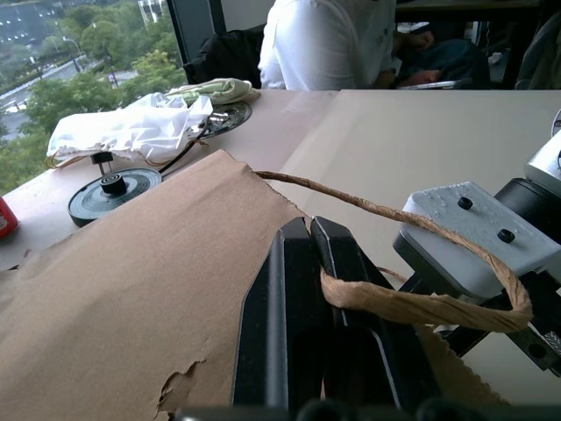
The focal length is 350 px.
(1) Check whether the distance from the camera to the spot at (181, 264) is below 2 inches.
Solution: No
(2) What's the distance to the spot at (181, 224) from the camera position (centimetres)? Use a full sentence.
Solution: In this image, the depth of the spot at (181, 224) is roughly 14.1 centimetres.
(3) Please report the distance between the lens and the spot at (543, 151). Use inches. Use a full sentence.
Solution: The spot at (543, 151) sits 6.7 inches from the camera.
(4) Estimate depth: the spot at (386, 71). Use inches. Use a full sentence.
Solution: The camera sees the spot at (386, 71) at a depth of 36.6 inches.
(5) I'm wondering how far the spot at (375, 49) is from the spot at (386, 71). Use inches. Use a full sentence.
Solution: The estimated distance from the spot at (375, 49) to the spot at (386, 71) is 2.8 inches.
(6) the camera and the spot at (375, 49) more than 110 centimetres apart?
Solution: No
